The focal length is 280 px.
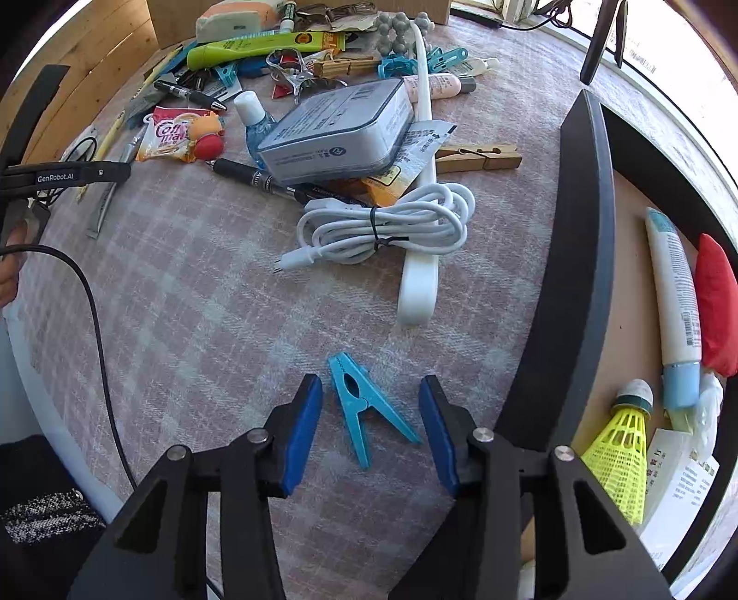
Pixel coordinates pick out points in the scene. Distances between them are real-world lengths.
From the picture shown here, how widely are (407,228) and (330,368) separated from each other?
71 mm

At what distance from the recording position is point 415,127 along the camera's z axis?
0.122 meters

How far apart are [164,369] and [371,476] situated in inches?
5.17

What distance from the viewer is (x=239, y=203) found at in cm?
15.0

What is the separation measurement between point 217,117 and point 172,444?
227 millimetres

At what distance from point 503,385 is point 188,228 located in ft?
0.665

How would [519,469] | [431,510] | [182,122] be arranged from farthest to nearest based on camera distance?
[182,122] > [431,510] > [519,469]

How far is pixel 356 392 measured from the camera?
4.76 inches

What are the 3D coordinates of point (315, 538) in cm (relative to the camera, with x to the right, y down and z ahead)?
(-2.9, 12.3, 11.2)

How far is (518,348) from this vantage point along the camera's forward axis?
12.6 centimetres

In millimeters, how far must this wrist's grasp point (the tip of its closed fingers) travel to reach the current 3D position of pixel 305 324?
43

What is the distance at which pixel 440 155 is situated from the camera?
0.453 feet

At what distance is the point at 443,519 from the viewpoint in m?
0.111

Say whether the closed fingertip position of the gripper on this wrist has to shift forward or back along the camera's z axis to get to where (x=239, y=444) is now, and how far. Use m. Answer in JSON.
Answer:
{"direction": "back", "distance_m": 0.060}

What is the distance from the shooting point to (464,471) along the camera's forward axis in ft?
0.215

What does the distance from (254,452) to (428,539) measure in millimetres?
111

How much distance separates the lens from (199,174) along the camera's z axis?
15.9 cm

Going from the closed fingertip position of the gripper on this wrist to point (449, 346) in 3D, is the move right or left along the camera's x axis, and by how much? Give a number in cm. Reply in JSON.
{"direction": "right", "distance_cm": 3.6}

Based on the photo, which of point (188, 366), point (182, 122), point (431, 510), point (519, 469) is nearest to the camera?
point (519, 469)

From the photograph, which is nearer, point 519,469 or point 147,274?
point 519,469

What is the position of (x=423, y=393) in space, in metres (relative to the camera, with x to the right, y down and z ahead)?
(0.022, 0.035, 0.113)

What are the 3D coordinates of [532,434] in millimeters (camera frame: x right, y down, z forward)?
(61, 48, 87)

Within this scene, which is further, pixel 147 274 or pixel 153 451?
pixel 147 274

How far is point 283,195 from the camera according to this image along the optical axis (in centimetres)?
14.3

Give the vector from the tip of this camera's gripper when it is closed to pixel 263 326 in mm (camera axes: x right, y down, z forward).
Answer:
(-54, -27, 6)

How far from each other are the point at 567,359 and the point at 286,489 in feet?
0.336
